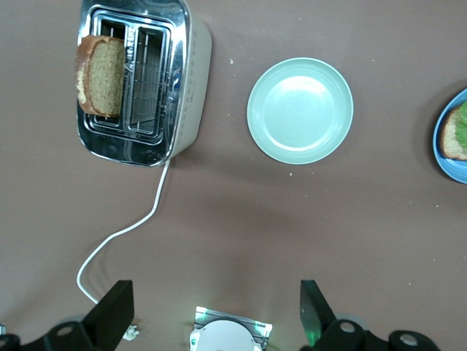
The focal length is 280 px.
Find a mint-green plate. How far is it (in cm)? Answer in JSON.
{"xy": [300, 102], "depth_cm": 54.7}
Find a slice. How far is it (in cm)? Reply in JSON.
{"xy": [101, 53], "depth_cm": 36.0}
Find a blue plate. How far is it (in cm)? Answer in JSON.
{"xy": [454, 168], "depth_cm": 55.1}
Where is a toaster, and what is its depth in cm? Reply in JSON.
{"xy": [168, 42], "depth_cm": 37.2}
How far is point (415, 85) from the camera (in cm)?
52.5
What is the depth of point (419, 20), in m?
0.49
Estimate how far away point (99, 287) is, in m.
0.73
